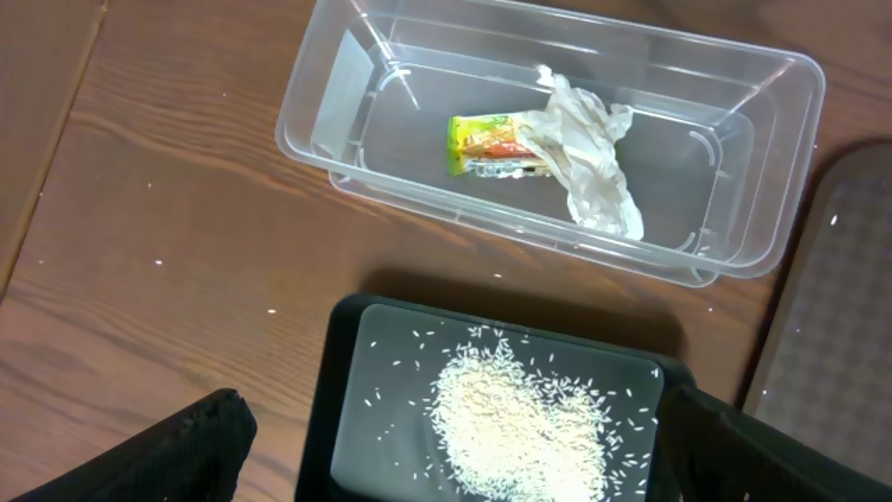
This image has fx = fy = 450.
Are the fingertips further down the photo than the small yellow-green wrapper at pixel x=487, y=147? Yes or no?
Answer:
Yes
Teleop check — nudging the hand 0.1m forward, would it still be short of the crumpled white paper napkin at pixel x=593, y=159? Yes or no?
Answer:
Yes
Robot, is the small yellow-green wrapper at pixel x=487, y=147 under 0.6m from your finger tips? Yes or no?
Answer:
Yes
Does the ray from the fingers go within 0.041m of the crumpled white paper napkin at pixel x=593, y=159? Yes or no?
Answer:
No
